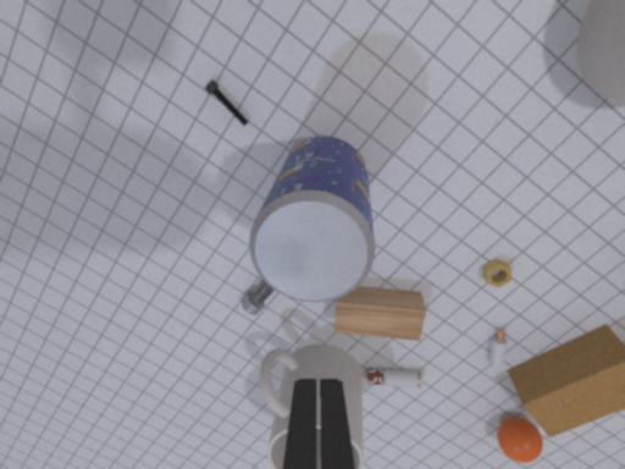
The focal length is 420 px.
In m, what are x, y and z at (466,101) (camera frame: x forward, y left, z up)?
(0.289, -0.107, 0.092)

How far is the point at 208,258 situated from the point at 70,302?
0.502 feet

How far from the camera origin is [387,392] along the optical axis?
0.417 metres

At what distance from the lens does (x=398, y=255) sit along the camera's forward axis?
347 mm

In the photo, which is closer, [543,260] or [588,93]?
[588,93]

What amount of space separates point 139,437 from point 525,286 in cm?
44.5

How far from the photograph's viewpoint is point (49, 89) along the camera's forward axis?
0.312m

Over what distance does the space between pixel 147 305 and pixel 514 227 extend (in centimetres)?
33.1

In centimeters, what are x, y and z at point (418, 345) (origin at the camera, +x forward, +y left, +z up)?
(38.7, -9.8, -10.3)

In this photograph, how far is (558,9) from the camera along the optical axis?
260 millimetres

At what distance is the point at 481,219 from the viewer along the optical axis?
0.326 m

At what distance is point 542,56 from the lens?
0.895ft

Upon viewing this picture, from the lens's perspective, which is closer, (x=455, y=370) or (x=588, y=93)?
(x=588, y=93)

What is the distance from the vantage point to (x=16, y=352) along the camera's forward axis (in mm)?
438

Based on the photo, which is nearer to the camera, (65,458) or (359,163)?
(359,163)

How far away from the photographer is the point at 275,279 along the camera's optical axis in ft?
0.730

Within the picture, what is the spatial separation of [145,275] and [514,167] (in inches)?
12.63
